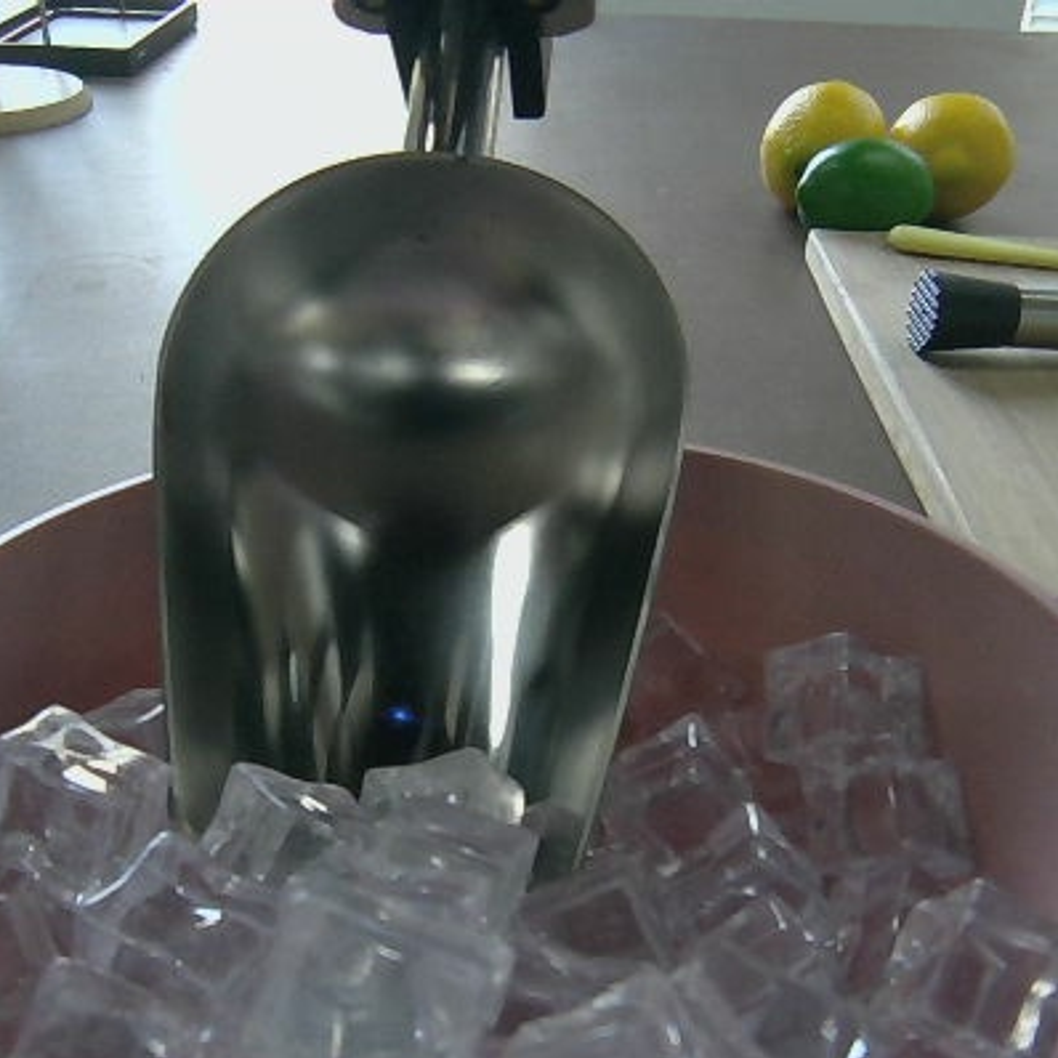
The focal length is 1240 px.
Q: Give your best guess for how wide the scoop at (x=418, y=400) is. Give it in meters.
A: Looks like 0.093 meters.
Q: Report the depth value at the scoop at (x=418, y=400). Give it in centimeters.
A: About 21.4 centimeters from the camera.
